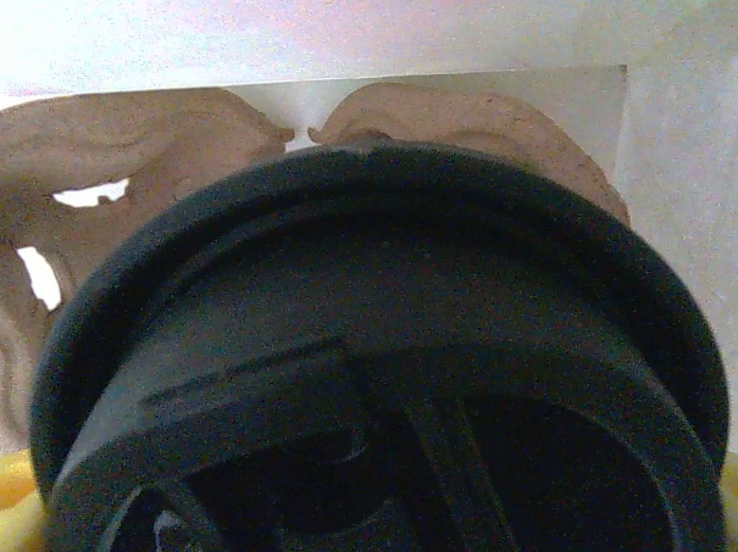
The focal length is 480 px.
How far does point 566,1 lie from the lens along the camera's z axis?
13.7 centimetres

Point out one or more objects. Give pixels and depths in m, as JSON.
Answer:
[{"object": "black-lidded cream paper cup", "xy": [373, 344], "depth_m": 0.046}]

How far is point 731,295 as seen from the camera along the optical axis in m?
0.17

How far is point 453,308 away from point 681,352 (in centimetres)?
4.3

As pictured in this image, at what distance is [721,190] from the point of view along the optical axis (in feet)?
0.51

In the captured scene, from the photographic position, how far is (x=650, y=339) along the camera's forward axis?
0.07 m

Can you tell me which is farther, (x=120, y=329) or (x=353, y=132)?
(x=353, y=132)

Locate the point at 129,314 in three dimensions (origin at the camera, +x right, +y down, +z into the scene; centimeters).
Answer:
(-3.5, 0.6, 6.9)

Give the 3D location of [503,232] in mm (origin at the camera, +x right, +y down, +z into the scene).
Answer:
(18, -6, 65)

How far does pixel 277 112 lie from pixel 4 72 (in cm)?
9.4

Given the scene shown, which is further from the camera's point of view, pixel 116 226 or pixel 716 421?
pixel 116 226

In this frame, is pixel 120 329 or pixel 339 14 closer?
pixel 120 329

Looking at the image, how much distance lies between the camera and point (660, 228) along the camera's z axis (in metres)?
0.16

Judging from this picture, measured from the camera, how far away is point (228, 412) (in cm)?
4.5

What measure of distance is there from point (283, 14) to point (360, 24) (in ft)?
0.08

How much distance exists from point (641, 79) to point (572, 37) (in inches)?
1.00

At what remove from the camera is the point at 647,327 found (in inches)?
2.80

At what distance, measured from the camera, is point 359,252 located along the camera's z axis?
0.06m
